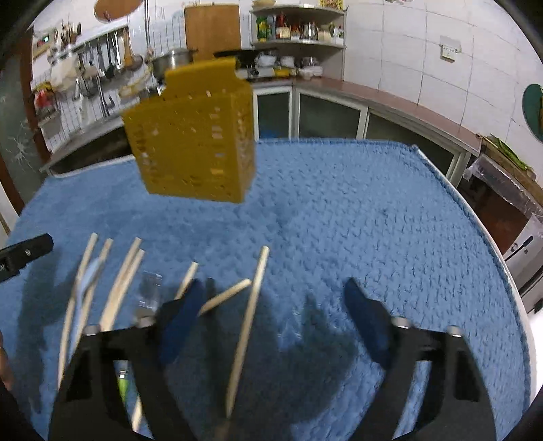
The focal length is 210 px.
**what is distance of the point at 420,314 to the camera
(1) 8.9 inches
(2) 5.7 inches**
2

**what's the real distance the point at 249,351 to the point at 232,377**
1.0 inches

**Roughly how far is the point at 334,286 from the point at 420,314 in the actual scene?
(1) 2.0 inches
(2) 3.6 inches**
2

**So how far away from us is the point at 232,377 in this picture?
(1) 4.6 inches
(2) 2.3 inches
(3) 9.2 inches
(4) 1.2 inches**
1

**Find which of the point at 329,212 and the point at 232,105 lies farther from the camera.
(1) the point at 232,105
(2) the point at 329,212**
2

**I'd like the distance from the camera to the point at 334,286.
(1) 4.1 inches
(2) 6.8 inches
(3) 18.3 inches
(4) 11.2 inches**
2

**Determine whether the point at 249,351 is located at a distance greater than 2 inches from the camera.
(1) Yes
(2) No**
1

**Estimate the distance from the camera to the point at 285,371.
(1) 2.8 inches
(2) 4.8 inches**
2

